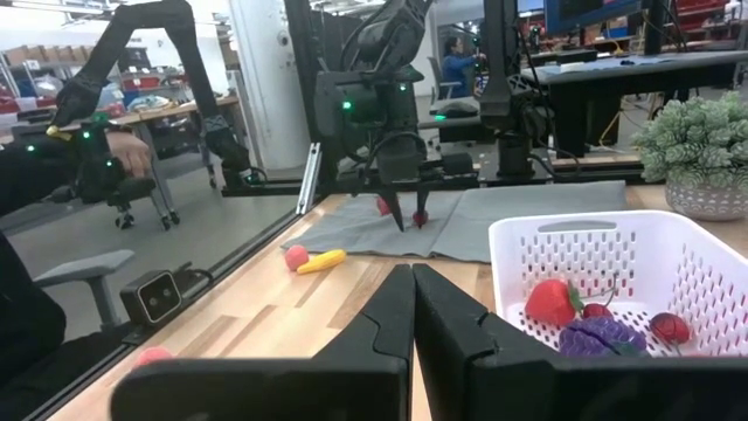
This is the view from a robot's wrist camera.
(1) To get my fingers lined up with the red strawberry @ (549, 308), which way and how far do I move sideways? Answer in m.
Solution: right: 0.134
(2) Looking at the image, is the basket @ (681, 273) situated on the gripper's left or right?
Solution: right
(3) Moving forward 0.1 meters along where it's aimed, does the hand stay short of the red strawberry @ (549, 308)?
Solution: Yes.
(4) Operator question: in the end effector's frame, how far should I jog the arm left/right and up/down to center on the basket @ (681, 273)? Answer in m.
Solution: right: 0.226, then down: 0.089
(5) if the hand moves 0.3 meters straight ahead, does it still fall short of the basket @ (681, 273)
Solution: No.
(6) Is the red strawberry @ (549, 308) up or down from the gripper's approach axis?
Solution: down
